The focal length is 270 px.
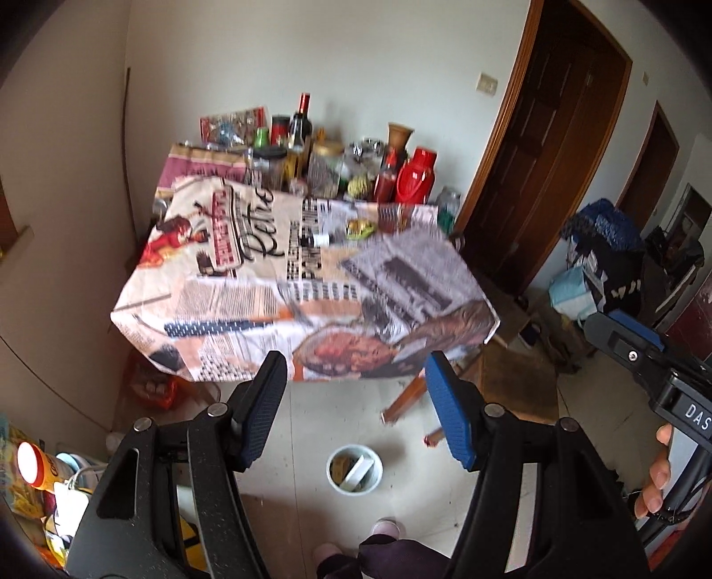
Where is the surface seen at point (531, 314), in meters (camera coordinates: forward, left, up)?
(1.617, -1.218, -0.187)

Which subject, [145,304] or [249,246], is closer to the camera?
[145,304]

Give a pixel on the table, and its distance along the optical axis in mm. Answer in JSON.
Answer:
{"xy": [285, 285], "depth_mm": 488}

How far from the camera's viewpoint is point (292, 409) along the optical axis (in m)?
1.00

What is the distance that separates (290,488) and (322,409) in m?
0.36

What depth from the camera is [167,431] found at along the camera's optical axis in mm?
64

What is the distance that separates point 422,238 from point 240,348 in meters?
0.52

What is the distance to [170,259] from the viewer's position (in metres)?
0.47

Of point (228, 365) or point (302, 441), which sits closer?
point (228, 365)

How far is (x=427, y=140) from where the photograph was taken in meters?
0.96

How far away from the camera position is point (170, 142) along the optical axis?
2.501 feet

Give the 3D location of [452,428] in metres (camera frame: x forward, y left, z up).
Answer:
(0.071, -0.029, -0.042)

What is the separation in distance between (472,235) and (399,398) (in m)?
1.72

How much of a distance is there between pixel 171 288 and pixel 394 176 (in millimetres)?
656

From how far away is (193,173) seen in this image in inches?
24.21

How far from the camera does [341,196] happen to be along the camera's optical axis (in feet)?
2.62

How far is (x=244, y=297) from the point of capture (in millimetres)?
449

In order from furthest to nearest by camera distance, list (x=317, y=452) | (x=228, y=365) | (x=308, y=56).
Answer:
(x=317, y=452), (x=308, y=56), (x=228, y=365)
